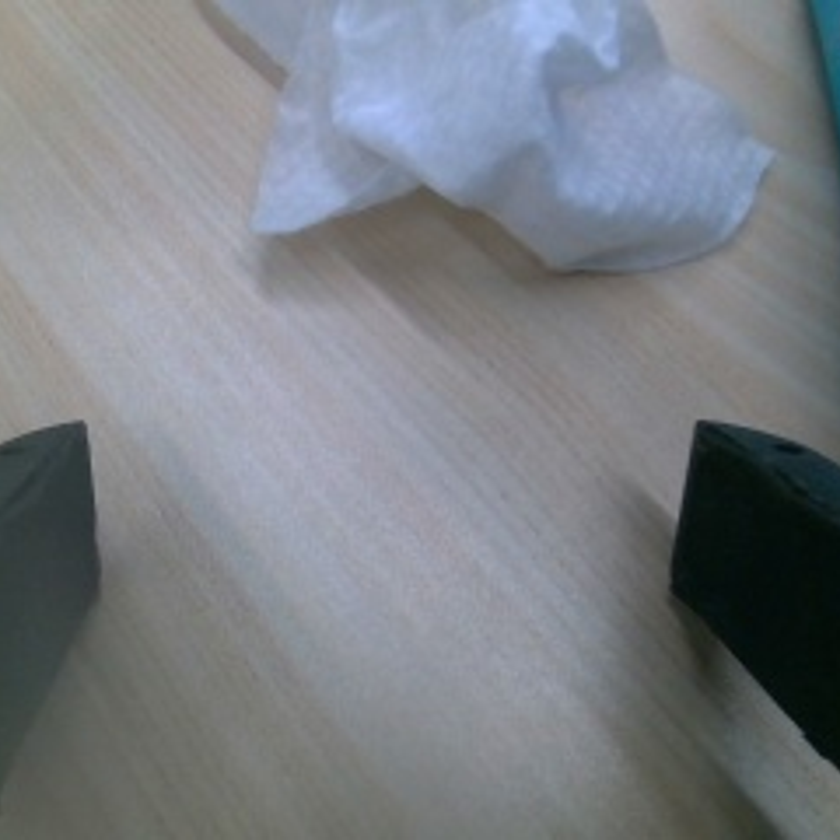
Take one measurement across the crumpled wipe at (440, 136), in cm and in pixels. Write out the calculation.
Physical size ≈ 8.5 cm
Opposite edges: (274, 136), (750, 136)
Size in pixels = 750 - 274 = 476 px
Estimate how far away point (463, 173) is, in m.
0.103
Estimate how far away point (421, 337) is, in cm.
12.0
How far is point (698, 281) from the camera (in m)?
0.124
